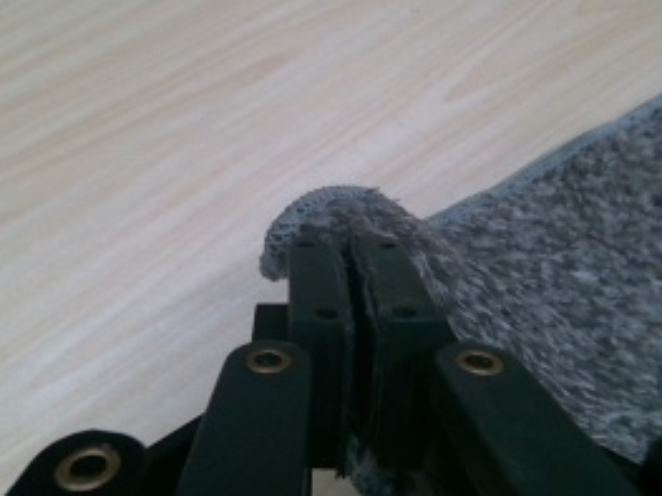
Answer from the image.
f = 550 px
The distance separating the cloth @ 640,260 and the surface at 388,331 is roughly 13.9 centimetres.
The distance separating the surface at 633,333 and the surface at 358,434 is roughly 12.2 centimetres.
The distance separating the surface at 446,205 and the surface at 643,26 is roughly 11.9 centimetres.
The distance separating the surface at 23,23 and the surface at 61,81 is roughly 4.1 centimetres.
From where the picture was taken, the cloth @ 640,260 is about 18.5 centimetres away.
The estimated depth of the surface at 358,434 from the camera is 9.1 centimetres.
